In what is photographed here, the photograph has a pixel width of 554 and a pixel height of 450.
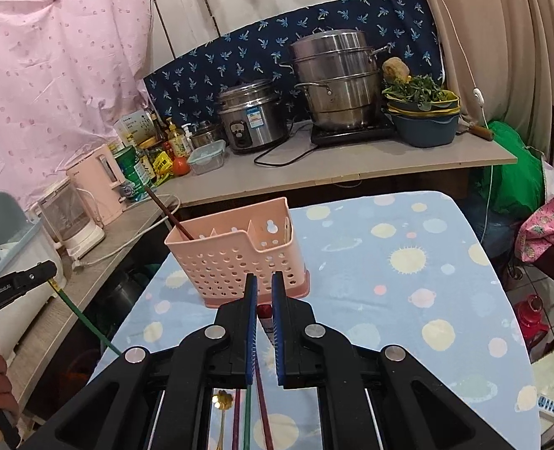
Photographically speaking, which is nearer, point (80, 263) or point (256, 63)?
point (80, 263)

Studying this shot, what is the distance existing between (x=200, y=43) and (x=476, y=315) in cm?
146.9

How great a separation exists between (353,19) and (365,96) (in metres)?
0.473

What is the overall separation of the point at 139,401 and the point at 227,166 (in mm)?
917

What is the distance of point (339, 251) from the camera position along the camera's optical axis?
449 mm

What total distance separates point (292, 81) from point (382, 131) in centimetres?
52.4

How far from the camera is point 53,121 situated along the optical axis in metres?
0.619

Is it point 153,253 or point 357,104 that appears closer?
point 357,104

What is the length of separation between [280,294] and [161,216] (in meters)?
0.722

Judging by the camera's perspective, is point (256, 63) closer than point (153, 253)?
No

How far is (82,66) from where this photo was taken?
0.726 meters

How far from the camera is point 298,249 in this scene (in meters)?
0.370

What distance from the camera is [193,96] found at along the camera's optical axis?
1145 mm

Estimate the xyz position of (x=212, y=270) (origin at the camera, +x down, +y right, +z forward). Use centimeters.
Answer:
(6.8, -9.5, 37.0)

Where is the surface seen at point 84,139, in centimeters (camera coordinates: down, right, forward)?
(-34.3, -77.7, 78.4)

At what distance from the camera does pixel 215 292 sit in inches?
15.75

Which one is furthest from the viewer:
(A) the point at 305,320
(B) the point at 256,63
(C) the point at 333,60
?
(B) the point at 256,63

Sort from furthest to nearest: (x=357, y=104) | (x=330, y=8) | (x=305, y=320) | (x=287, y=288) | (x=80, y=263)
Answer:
(x=330, y=8)
(x=357, y=104)
(x=80, y=263)
(x=287, y=288)
(x=305, y=320)

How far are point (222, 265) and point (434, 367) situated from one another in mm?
315

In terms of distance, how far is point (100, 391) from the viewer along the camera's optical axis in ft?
0.142

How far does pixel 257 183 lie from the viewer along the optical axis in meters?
0.723

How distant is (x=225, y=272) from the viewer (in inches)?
14.48

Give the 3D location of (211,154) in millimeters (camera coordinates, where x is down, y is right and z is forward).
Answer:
(-256, -235, 889)
